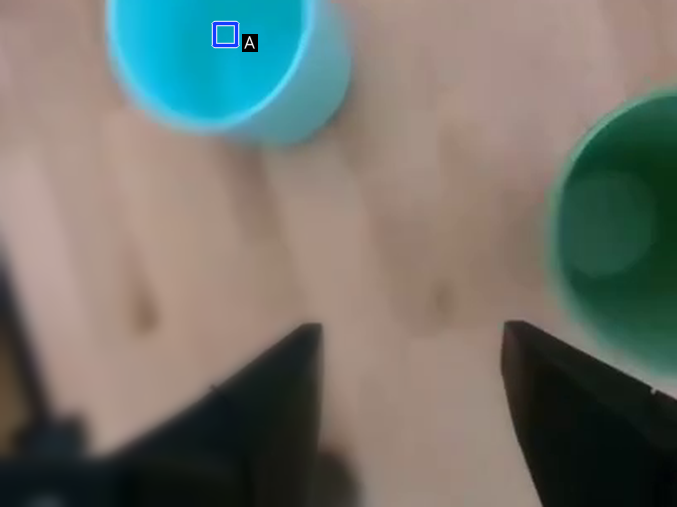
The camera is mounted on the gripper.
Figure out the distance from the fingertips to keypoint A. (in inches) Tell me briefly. Around 8.6 inches, I'd say.
